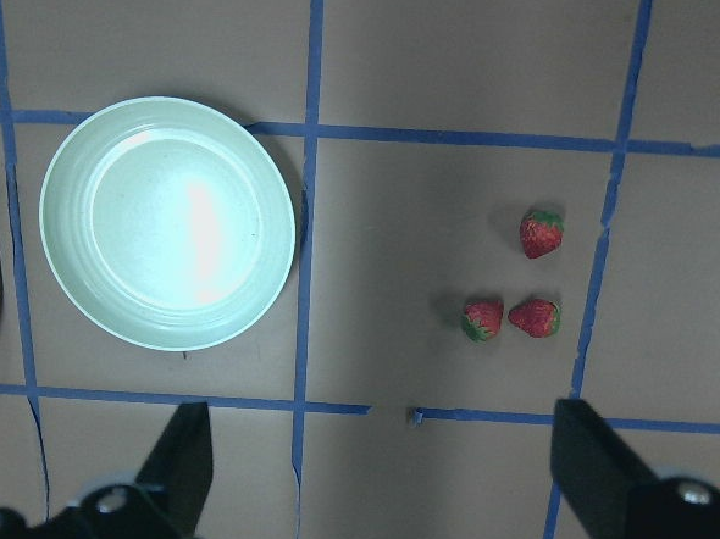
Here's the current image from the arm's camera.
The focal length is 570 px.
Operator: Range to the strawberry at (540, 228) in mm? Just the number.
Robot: 426
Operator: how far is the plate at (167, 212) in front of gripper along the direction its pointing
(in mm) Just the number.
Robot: 301
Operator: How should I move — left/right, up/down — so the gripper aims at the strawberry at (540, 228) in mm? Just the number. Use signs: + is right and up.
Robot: 132, 19
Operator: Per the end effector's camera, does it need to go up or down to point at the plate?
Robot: up
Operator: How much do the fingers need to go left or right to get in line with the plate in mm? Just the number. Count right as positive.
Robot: -154
